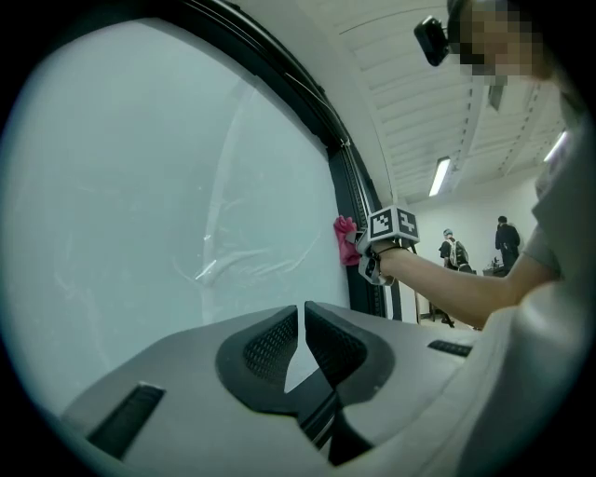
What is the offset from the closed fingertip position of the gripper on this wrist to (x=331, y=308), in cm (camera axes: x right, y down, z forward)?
(1.4, -0.1, -1.7)

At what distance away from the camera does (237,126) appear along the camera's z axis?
0.196 meters

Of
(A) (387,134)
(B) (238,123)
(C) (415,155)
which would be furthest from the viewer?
(C) (415,155)

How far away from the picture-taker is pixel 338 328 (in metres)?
0.069

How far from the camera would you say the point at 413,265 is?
0.213m

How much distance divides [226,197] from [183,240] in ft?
0.249

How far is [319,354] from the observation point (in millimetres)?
82

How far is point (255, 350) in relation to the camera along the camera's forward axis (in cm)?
5.8

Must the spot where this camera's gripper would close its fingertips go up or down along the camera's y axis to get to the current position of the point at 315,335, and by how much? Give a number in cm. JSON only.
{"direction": "down", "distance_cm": 1.9}

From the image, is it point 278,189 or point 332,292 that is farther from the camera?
point 332,292

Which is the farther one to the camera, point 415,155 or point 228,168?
point 415,155

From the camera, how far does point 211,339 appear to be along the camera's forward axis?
53 mm

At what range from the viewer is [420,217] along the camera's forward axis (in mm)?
2618

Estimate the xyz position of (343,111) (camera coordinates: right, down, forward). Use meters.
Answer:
(0.420, -1.217, 1.065)

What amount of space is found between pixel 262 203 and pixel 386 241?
0.781 feet

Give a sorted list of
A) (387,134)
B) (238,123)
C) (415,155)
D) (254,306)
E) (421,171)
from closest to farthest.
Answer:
1. (254,306)
2. (238,123)
3. (387,134)
4. (415,155)
5. (421,171)

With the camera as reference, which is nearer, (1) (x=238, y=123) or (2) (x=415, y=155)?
(1) (x=238, y=123)

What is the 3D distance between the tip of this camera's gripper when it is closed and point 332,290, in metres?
0.245

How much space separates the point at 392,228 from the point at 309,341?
22.9 cm

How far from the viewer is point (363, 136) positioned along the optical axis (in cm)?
133.9

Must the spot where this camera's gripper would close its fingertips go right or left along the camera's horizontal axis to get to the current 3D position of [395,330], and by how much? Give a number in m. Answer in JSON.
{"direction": "right", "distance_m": 0.043}

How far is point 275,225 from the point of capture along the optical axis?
22.2 cm

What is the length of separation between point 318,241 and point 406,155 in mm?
2542

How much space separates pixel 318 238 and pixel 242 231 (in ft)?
0.651

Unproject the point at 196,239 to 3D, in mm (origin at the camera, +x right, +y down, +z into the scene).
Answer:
(-105, 4, 123)

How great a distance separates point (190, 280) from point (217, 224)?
6.7 cm

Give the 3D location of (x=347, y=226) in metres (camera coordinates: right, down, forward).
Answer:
(0.143, -0.027, 0.407)
